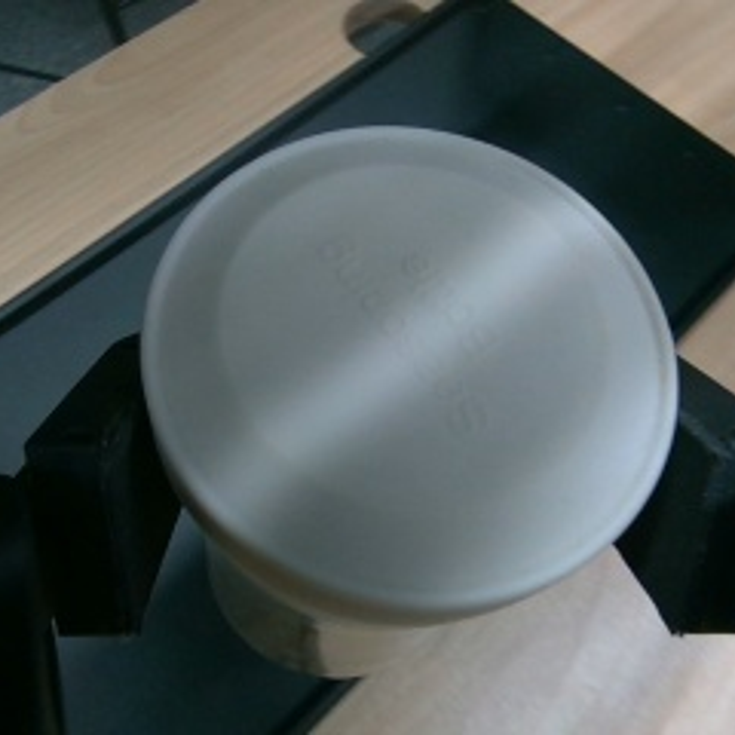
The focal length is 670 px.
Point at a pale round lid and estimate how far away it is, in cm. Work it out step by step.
Pixel: (408, 369)
Edge pixels: (172, 481), (637, 261)
Size in the image = √((637 - 172)² + (481 - 261)²) = 514 px
Actual size ≈ 6.7 cm
Depth = focal length × actual size / size in the image = 670 × 6.7 / 514 = 8.7 cm
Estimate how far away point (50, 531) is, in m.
0.077
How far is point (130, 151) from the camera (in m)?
0.352
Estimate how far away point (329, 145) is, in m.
0.095
